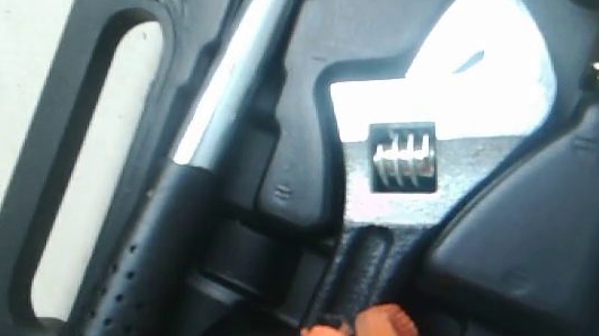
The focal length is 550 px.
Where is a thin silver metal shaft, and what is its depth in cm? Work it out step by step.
Pixel: (206, 131)
Endpoints: (221, 50), (260, 69)
Apparent size = sqrt((260 - 221)^2 + (69 - 50)^2) = 43 px
Physical size: about 1.1 cm
Depth = focal length * physical size / apparent size = 550 * 1.1 / 43 = 14.1 cm
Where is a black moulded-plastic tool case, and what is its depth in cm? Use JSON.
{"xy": [518, 286], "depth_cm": 11.6}
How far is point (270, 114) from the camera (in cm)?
14.3
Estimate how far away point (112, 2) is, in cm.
15.8
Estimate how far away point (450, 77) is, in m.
0.125
